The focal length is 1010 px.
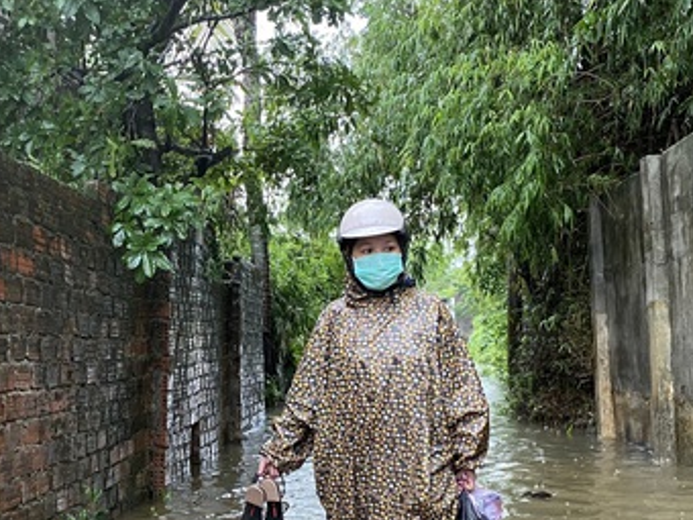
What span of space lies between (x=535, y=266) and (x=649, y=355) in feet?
10.2

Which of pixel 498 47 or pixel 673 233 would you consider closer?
pixel 673 233

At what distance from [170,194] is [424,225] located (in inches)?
292

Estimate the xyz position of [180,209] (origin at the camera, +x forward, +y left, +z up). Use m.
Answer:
(6.26, 1.04, 0.32)

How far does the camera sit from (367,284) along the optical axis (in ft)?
13.3

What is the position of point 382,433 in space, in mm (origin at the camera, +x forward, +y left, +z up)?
(3919, -137, -674)

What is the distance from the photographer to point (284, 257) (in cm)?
1798

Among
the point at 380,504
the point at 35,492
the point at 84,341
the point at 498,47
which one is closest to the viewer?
the point at 380,504

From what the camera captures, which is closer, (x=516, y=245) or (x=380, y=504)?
(x=380, y=504)

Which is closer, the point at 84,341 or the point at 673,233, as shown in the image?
the point at 84,341

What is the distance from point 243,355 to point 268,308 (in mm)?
3038

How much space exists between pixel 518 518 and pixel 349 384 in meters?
3.26

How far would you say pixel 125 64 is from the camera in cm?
651

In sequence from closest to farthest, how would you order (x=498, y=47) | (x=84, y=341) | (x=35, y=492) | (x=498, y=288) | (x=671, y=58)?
(x=35, y=492), (x=84, y=341), (x=671, y=58), (x=498, y=47), (x=498, y=288)

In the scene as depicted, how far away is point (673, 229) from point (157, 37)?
4395 millimetres

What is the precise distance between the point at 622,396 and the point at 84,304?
6.49 meters

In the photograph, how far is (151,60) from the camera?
6.77m

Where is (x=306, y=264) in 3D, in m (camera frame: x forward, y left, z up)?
(18.42, 0.73, -0.08)

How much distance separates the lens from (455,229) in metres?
13.2

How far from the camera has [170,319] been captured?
7.77 metres

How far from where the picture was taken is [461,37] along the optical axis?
1047cm

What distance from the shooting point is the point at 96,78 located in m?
6.65

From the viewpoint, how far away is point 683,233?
27.0ft
